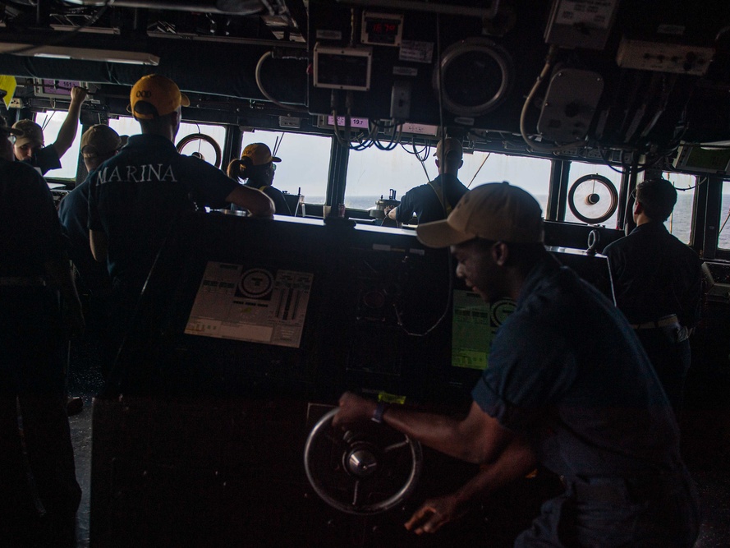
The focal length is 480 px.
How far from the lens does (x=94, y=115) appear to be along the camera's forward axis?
4919mm

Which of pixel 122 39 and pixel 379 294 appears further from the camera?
pixel 122 39

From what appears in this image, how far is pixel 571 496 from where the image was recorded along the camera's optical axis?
1.11 m

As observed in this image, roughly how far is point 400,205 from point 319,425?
244 centimetres

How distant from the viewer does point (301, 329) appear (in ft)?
4.88

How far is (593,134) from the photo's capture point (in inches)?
89.1

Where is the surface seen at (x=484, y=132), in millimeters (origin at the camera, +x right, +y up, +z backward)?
(1077, 1270, -4376)

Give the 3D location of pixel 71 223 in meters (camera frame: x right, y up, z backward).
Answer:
(-1.55, 0.27, -2.50)

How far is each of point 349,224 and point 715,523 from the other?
249 centimetres

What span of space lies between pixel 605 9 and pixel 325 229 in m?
1.33

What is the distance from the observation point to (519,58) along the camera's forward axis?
2130 mm

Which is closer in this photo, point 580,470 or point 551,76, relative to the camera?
point 580,470

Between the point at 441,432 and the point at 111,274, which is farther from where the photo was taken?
the point at 111,274

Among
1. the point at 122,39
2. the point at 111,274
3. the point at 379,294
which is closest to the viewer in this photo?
the point at 379,294

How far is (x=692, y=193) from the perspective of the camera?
5.34m

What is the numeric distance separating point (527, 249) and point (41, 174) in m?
2.18

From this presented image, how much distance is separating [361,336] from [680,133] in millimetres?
1990

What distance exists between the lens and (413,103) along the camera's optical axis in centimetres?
219

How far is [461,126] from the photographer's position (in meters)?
2.25

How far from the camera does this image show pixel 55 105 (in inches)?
196

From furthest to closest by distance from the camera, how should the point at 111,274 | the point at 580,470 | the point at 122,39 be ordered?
1. the point at 122,39
2. the point at 111,274
3. the point at 580,470

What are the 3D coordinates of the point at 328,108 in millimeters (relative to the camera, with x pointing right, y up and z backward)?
(-167, 758, -2215)

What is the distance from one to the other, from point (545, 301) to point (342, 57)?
143 cm
